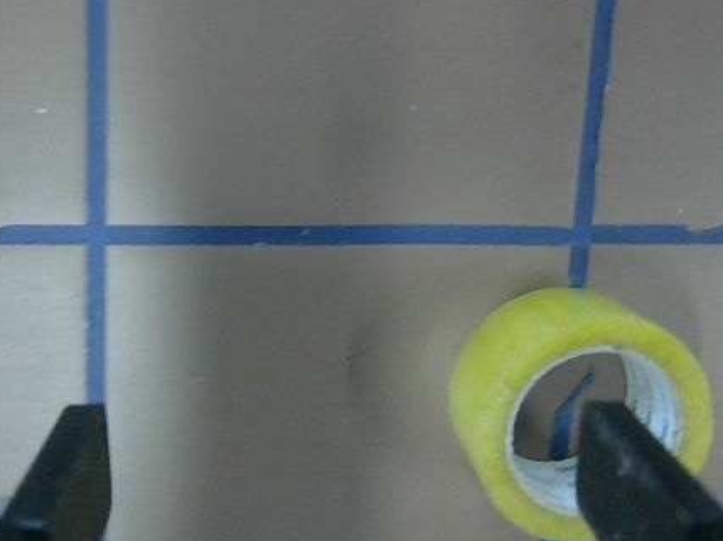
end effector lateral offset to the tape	Right 10 centimeters
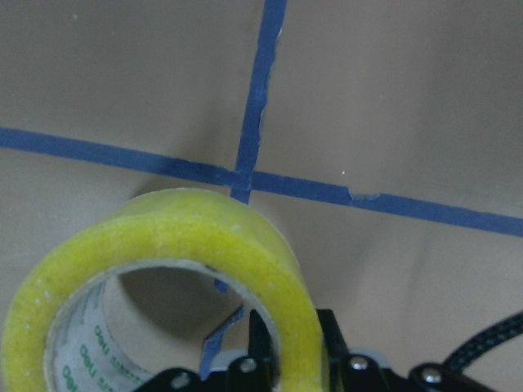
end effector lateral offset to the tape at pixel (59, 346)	Left 8 centimeters
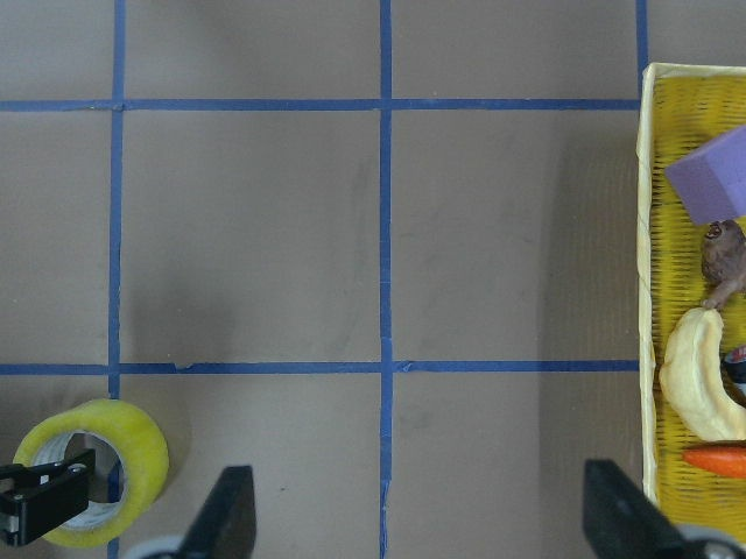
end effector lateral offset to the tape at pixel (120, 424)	Left 22 centimeters
